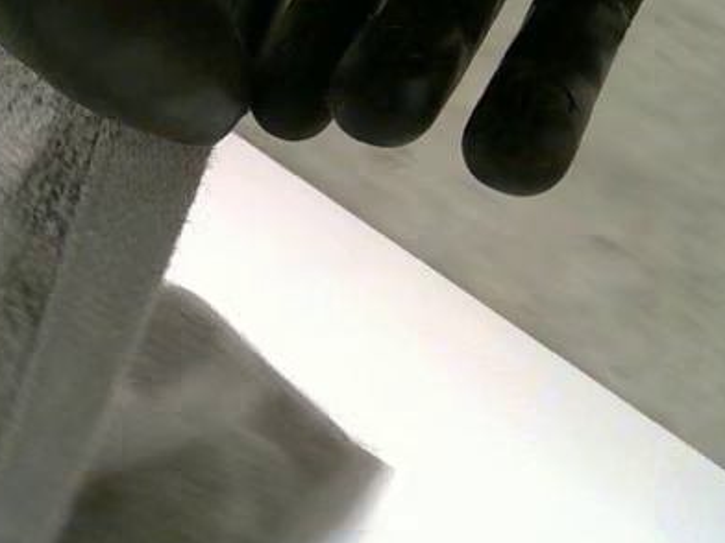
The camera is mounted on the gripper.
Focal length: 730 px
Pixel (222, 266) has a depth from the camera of 18.8 inches.
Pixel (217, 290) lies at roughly 17.6 inches from the camera.
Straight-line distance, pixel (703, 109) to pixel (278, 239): 14.1 inches.
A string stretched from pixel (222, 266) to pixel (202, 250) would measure 0.7 inches.
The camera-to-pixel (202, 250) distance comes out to 18.9 inches.
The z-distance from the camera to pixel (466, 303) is 26.5 inches.
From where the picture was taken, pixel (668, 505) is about 21.5 inches away.
